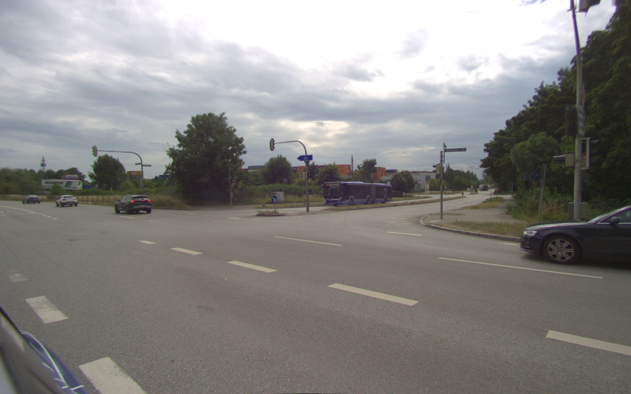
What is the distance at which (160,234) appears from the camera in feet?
41.7

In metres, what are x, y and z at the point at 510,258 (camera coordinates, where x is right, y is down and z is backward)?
(4.60, 1.39, -7.55)

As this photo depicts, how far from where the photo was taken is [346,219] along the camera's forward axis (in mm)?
19517

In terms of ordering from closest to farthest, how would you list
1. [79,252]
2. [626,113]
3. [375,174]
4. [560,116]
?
[79,252] → [626,113] → [560,116] → [375,174]

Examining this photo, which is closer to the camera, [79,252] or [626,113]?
[79,252]

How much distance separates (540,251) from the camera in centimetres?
844

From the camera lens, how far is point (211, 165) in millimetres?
38233

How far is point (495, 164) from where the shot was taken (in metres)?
32.4

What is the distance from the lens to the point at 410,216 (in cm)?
2171

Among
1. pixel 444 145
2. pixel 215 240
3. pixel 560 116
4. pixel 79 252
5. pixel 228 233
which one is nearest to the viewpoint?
pixel 79 252

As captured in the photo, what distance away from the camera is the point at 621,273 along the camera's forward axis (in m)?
6.06

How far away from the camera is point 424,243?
9.98 meters

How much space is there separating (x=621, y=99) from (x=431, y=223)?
9633 mm

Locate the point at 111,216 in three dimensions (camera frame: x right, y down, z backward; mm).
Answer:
(-14040, 1446, -23145)

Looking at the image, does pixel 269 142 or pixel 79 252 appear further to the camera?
pixel 269 142

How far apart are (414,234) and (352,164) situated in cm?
5027

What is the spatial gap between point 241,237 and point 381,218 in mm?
10231

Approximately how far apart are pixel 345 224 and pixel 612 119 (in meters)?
13.0

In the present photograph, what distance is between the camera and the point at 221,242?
10257 millimetres

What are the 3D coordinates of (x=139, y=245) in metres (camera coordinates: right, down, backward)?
(-5.17, 1.46, -9.91)

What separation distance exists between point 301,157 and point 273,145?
12.8ft

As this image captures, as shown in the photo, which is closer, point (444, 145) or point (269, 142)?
point (444, 145)

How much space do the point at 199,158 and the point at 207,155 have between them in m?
2.24
